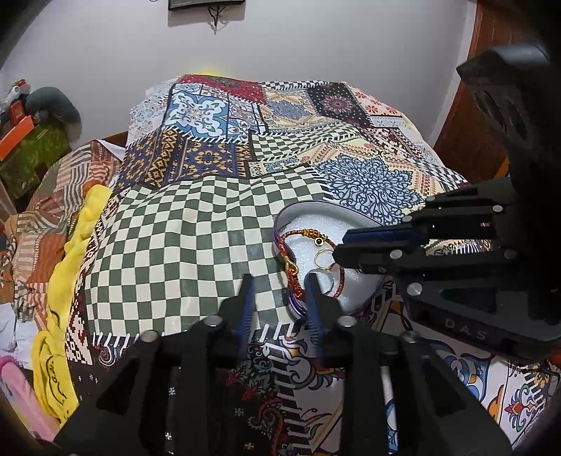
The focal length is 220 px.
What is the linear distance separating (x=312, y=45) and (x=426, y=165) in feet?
3.795

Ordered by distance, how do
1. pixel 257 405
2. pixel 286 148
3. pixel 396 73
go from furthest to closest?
pixel 396 73 > pixel 286 148 > pixel 257 405

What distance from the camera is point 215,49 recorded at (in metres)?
0.849

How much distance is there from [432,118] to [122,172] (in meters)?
2.349

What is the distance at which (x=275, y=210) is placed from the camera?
0.699ft

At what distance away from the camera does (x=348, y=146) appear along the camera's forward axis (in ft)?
1.006

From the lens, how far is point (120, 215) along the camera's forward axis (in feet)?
0.607

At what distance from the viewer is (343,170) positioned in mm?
252

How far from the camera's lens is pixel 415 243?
4.33 inches

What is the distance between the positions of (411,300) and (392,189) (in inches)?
7.65

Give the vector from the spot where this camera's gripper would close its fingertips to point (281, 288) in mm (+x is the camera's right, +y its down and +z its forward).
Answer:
(0, 16, 40)

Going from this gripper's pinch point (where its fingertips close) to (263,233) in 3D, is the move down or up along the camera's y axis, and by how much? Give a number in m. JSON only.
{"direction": "up", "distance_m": 0.028}

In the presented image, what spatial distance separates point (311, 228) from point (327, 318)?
0.339 feet

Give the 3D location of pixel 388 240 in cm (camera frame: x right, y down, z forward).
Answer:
(6.6, 0.9, 12.0)

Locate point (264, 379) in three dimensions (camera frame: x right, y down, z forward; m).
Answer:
(-0.011, 0.105, 0.119)

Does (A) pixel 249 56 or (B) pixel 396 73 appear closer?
(A) pixel 249 56

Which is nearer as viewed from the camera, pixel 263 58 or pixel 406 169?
pixel 406 169

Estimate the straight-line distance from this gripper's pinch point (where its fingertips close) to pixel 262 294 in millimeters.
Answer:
44

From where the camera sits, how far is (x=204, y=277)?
16.4 centimetres

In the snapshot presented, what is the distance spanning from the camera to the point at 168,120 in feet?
0.994

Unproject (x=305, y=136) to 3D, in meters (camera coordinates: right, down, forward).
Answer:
(0.046, -0.169, 0.381)

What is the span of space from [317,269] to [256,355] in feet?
0.256

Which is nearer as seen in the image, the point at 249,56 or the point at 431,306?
the point at 431,306

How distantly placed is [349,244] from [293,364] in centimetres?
9.3

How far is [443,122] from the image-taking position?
4.828 feet

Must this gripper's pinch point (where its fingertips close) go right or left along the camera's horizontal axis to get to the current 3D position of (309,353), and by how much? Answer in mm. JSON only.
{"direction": "right", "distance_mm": 21}

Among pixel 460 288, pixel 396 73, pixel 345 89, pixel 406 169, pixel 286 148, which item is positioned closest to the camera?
pixel 460 288
